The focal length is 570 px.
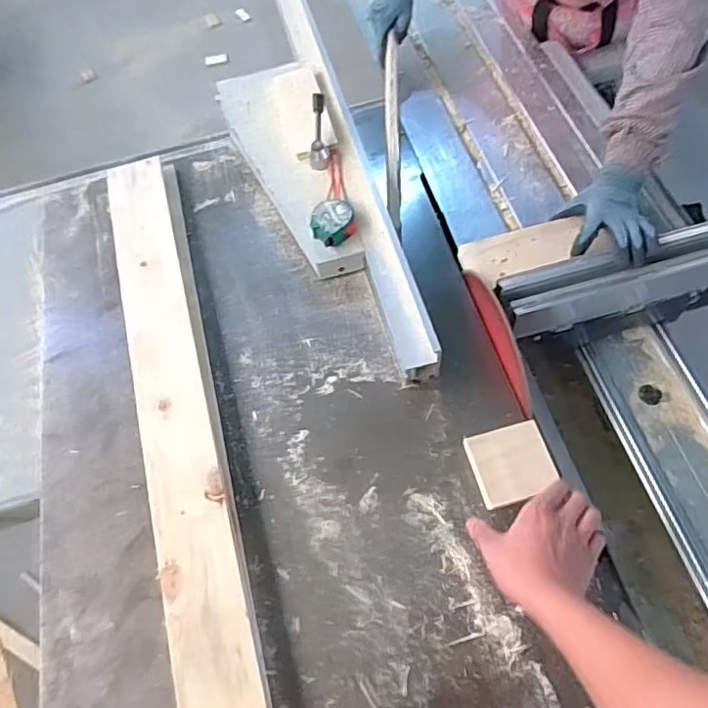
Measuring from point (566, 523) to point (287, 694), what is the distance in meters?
0.35

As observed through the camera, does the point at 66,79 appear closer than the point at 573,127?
No

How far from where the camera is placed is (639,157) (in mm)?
816

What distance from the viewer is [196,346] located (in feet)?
2.58

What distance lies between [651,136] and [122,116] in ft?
5.98

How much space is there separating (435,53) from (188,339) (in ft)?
2.39

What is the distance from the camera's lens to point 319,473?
0.74 metres

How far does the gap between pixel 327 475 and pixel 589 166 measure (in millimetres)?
656

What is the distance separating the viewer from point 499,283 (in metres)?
0.80

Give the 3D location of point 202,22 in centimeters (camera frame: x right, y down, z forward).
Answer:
(-55.9, -122.4, 212.0)

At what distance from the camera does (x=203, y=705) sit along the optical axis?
583 millimetres

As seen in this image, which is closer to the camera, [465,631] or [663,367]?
[465,631]

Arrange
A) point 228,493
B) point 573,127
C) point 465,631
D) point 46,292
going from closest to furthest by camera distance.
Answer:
point 465,631 < point 228,493 < point 46,292 < point 573,127

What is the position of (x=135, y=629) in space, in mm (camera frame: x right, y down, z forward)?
(-247, 311, 649)

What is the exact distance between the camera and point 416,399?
77.6cm

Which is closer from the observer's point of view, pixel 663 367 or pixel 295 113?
pixel 663 367

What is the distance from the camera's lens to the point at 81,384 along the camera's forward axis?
0.80 metres

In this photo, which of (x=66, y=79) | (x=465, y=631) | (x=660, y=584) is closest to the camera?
(x=465, y=631)

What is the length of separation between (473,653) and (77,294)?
2.417 ft

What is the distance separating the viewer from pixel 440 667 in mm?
620

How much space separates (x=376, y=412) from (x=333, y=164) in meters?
0.41

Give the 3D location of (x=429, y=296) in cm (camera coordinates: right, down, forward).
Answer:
(11.2, -8.5, 84.9)

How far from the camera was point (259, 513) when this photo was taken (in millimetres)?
717
